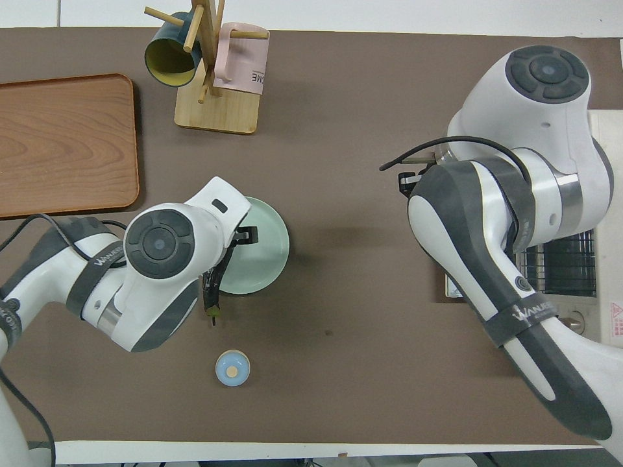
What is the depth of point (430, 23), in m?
0.89
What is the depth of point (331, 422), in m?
0.82
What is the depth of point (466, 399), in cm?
82.6
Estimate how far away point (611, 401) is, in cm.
32.0
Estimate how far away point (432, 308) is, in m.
0.84
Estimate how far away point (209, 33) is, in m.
0.65
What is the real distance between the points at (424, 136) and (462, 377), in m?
0.47
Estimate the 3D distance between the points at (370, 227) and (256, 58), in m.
0.38
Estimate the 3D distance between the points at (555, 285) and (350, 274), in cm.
37.1
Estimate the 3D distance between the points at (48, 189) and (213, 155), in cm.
32.1
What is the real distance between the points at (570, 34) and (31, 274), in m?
1.06
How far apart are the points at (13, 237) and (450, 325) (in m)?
0.85
